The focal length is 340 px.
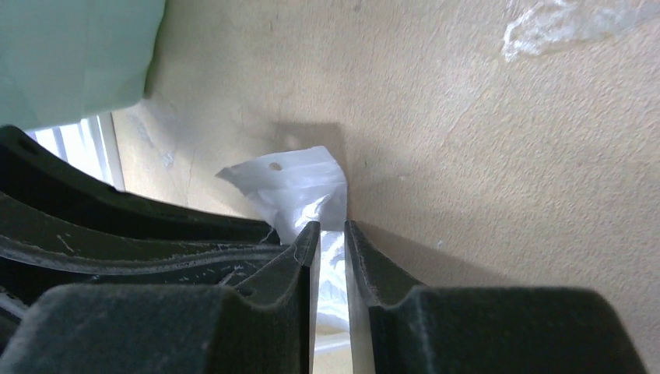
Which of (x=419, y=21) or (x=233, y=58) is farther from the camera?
(x=233, y=58)

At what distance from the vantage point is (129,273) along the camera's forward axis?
0.350 feet

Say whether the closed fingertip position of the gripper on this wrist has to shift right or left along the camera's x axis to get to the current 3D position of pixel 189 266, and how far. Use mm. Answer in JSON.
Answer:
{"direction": "left", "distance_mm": 52}

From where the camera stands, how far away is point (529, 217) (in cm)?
10.4

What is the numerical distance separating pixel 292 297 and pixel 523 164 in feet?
0.257

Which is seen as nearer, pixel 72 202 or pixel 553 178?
pixel 553 178

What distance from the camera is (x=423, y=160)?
12.1 centimetres

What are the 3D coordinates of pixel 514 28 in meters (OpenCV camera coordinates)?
(0.049, -0.045, 0.092)

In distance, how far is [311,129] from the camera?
0.150m

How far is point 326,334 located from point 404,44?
0.499ft

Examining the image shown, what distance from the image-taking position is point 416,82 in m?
0.114

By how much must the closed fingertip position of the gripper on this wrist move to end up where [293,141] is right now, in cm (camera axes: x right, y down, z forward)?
(-1.8, -3.9, 1.0)

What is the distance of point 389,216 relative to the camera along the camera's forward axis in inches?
5.42

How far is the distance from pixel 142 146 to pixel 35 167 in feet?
0.561

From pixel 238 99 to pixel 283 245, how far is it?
0.080 meters

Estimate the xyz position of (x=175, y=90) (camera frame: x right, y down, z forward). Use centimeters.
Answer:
(-10.2, -6.5, 21.3)

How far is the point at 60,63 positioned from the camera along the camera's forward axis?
0.173 meters

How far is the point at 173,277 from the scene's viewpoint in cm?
11.8

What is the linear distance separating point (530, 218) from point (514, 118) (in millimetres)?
31

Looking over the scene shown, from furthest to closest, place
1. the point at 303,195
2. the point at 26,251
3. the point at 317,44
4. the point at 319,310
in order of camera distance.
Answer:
the point at 319,310
the point at 303,195
the point at 317,44
the point at 26,251

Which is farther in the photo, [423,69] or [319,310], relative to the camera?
[319,310]

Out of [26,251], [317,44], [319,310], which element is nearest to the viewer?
[26,251]

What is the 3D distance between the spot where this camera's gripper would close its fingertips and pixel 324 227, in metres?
0.011

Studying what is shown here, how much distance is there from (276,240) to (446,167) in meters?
0.094

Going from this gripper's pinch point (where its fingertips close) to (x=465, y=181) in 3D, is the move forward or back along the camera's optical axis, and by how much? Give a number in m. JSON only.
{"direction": "back", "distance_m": 0.036}

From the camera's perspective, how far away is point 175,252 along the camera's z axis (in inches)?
4.89

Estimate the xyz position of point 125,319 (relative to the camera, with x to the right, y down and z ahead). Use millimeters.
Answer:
(-20, 12, 32)
